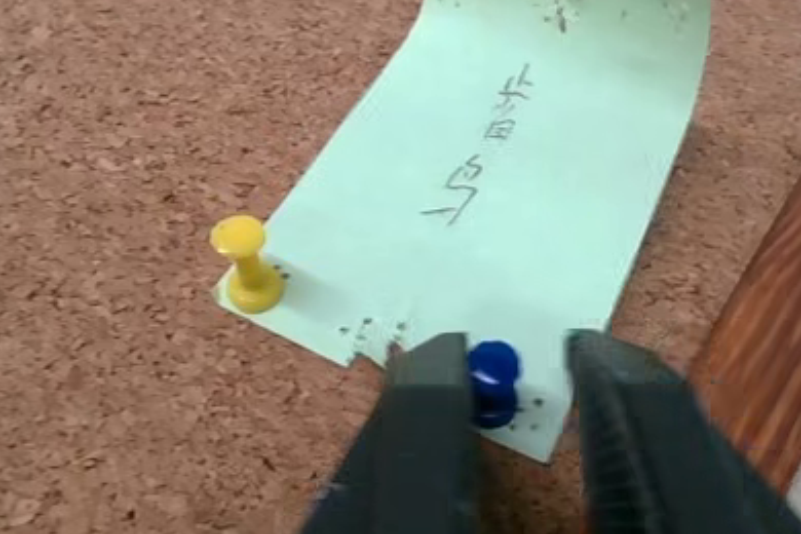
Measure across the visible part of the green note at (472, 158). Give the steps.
Actual size ≈ 5.0 cm
Endpoints: (354, 107), (643, 234)
Size in the image = √((643 - 354)² + (234 - 107)²) = 316 px
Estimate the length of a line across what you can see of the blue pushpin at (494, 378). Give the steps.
Actual size ≈ 1.2 cm
Endpoints: (494, 339), (494, 428)
Size in the image = 428 - 339 = 89 px
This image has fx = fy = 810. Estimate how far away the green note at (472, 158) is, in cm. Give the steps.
Distance from the camera = focal length × actual size / size in the image = 810 × 5.0 / 316 = 12.8 cm
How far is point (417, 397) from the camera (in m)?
0.08
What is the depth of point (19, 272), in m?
0.11
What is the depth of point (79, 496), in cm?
9.2
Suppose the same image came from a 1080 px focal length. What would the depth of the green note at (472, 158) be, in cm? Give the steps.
Distance from the camera = focal length × actual size / size in the image = 1080 × 5.0 / 316 = 17.1 cm
